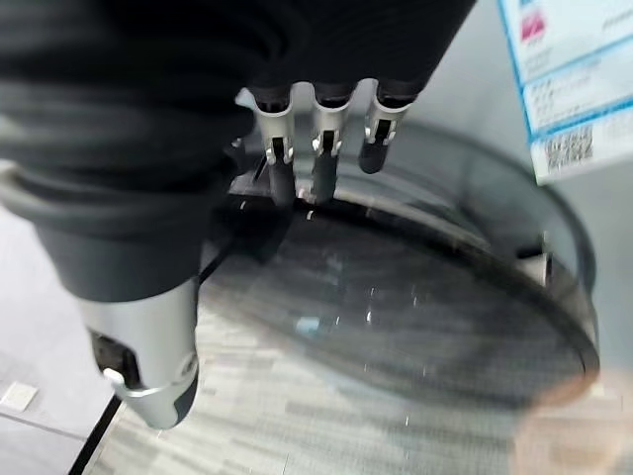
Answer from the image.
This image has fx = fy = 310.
Question: Estimate depth: the point at (160, 458). (Unit: inches)
Answer: Around 38.9in.

Question: Is the point at (469, 26) in excess of 4in from the lens? Yes or no?
Answer: Yes.

Question: ok so the point at (446, 47) and the point at (271, 365), which one is further away from the camera in this shot
Answer: The point at (271, 365).

Question: Estimate the distance that separates the point at (446, 47) and the point at (194, 256). (Unit: inches)
Answer: Around 3.6in.

